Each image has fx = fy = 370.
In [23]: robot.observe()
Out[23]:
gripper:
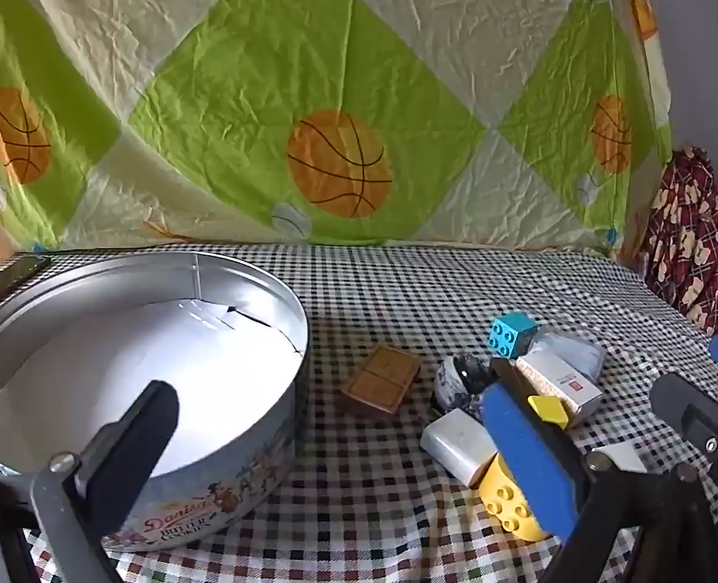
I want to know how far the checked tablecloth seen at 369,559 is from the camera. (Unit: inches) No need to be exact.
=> 6 in.
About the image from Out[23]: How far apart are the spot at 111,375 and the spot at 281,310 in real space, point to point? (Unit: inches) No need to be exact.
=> 6 in.
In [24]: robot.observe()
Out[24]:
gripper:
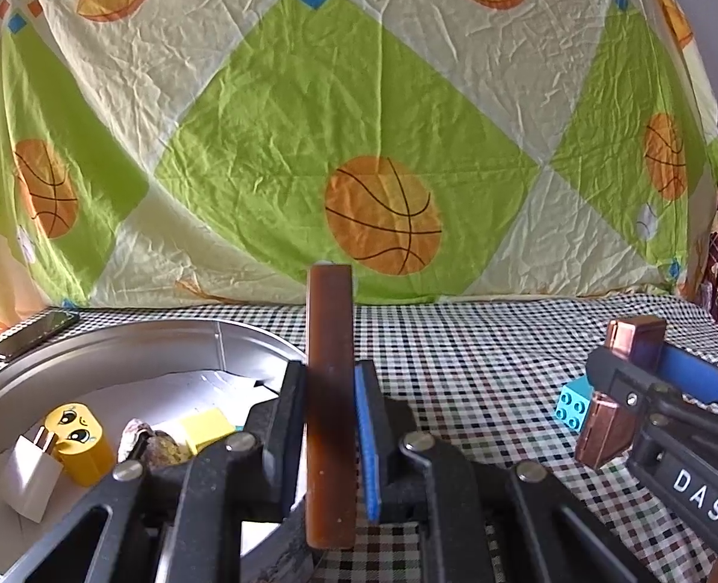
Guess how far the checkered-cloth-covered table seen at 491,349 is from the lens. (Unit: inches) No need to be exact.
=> 16 in.
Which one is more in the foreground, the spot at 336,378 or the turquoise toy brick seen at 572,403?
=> The spot at 336,378.
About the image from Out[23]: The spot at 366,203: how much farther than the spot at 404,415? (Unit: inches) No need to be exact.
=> 11 in.
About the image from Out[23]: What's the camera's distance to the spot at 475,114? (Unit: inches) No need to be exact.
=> 20 in.
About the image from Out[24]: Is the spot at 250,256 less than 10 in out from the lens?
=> No.
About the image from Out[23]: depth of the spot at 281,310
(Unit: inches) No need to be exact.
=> 12 in.
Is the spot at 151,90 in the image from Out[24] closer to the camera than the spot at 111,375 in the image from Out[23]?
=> No.
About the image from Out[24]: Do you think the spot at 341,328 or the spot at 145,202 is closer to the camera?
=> The spot at 341,328.
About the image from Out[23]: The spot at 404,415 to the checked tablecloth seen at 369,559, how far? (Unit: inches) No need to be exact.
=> 5 in.
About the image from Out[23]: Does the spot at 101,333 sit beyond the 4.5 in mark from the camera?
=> Yes.
